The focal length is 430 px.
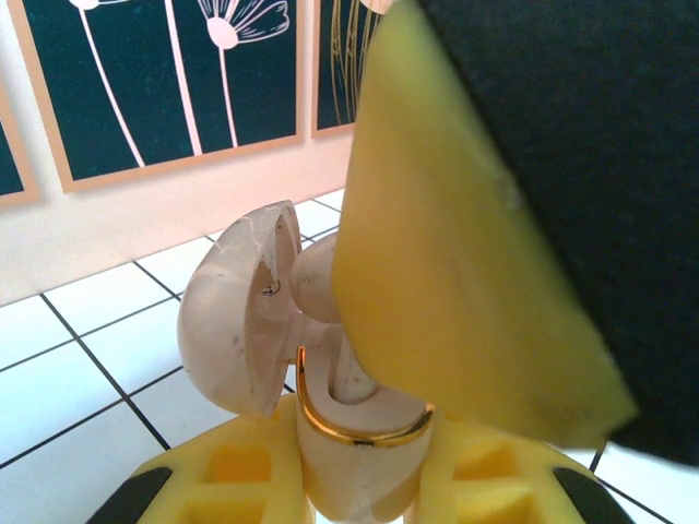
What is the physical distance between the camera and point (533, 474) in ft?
0.222

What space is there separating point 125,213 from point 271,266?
48.4 centimetres

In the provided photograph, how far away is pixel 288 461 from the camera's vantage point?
0.072 m

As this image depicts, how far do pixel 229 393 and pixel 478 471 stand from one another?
0.145 feet

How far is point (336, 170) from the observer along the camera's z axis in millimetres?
742

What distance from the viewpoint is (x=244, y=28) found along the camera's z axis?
1.694 feet

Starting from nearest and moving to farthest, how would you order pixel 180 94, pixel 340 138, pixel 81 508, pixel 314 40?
1. pixel 81 508
2. pixel 180 94
3. pixel 314 40
4. pixel 340 138

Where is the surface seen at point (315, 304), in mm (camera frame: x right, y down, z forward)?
(-5, 7, 73)

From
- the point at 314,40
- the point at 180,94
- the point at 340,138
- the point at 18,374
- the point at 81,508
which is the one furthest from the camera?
the point at 340,138

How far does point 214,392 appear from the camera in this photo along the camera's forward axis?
0.233ft

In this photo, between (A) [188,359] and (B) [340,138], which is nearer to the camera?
(A) [188,359]

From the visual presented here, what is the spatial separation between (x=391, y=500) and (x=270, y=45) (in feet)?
1.929

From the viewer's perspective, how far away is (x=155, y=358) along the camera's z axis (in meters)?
0.386

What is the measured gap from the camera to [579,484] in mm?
65

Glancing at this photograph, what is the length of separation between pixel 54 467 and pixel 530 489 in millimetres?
339

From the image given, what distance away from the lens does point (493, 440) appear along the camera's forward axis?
76mm

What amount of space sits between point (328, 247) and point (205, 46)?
0.511 metres

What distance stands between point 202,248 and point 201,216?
0.148 feet

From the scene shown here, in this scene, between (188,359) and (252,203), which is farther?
(252,203)

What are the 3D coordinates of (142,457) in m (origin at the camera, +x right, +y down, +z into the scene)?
(-0.145, 0.137, 0.302)

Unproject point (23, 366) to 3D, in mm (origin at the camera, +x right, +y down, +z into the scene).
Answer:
(-278, 88, 367)

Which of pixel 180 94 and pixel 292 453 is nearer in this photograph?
pixel 292 453

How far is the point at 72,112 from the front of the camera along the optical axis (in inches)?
16.41
